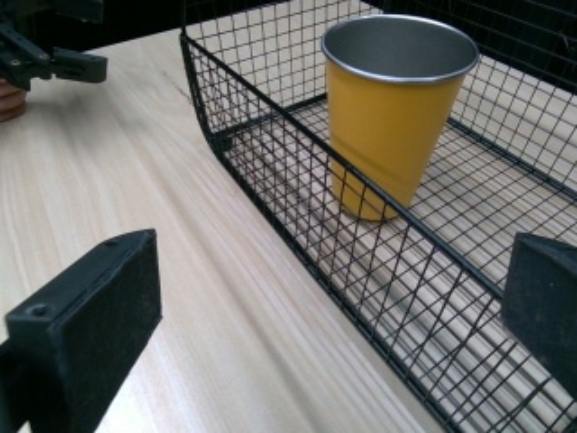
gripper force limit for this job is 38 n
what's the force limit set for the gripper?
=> 38 n
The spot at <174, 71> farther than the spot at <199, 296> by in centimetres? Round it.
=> 21
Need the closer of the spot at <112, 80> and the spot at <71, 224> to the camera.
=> spot at <71, 224>
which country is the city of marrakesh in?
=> Marrakesh is in morocco.
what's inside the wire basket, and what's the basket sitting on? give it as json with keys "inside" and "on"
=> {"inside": "yellow cup", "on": "light wooden surface"}
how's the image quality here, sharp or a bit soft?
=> a bit soft and grainy
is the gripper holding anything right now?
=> No, the gripper is open and isn't holding anything.
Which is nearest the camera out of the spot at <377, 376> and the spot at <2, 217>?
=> spot at <377, 376>
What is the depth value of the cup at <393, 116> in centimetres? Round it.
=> 20
